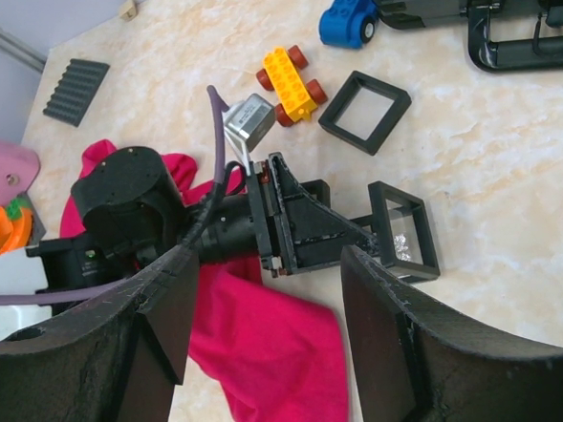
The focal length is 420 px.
Measure how far the garment at x=266, y=345 is from the gripper's fingertips. Roughly is fine. Don't use digits. Answer: Twenty-seven centimetres
